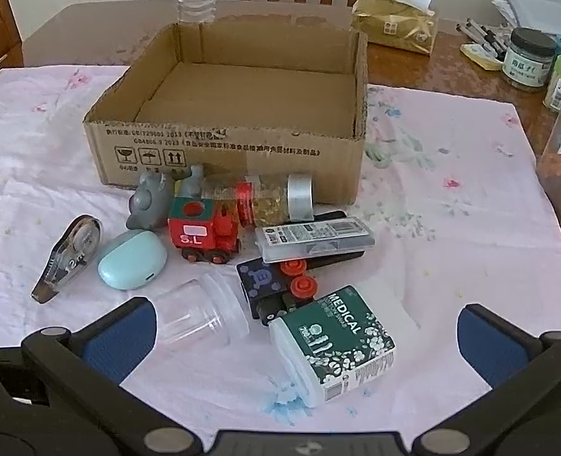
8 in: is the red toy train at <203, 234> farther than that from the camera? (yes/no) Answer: Yes.
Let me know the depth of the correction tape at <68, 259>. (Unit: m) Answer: 0.354 m.
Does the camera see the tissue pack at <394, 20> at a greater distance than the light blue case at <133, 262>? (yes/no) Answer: Yes.
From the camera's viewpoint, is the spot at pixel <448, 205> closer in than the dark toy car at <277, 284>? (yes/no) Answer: No.
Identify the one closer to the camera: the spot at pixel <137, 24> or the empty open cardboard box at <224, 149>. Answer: The empty open cardboard box at <224, 149>.
